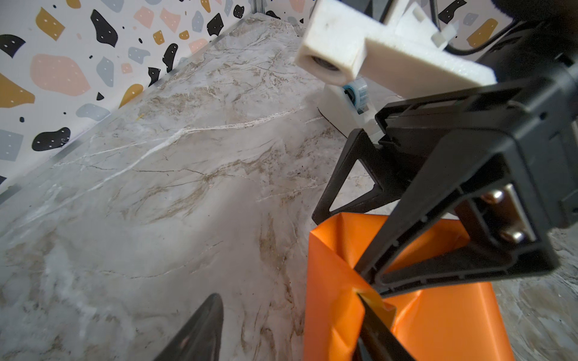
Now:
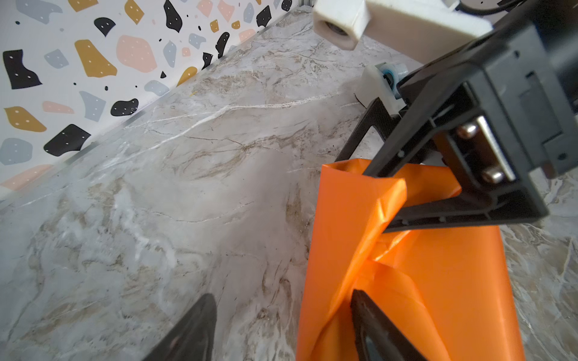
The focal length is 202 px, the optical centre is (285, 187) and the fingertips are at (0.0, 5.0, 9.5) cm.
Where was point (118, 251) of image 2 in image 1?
[55, 331]
